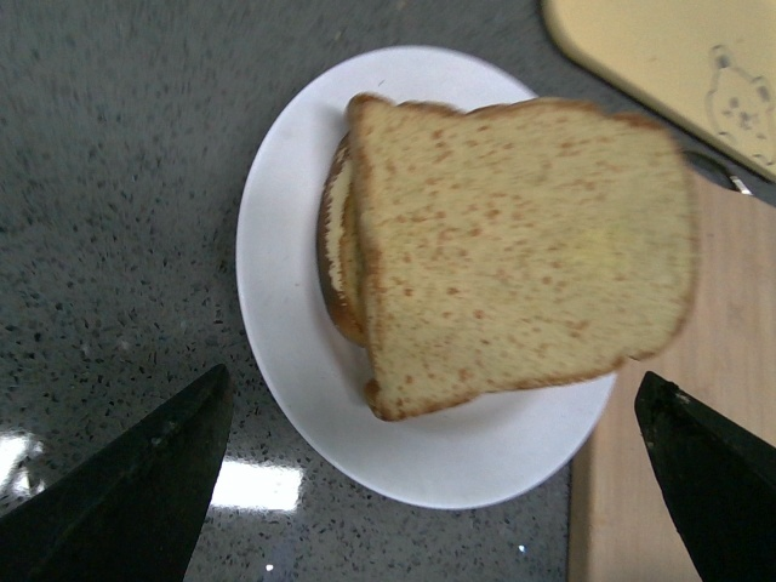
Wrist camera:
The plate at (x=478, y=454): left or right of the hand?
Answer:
Right
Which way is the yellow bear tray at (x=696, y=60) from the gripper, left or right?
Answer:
Right
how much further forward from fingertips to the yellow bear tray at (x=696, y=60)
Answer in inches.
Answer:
13.9 inches
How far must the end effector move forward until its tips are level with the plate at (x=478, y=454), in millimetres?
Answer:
68 millimetres
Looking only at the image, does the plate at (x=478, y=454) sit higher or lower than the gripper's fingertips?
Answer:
Lower
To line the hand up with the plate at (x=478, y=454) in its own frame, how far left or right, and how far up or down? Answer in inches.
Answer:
Right: 1.1 inches, down: 3.8 inches
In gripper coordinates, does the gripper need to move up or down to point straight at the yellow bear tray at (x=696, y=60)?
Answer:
Up
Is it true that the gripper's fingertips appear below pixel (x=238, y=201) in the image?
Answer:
Yes
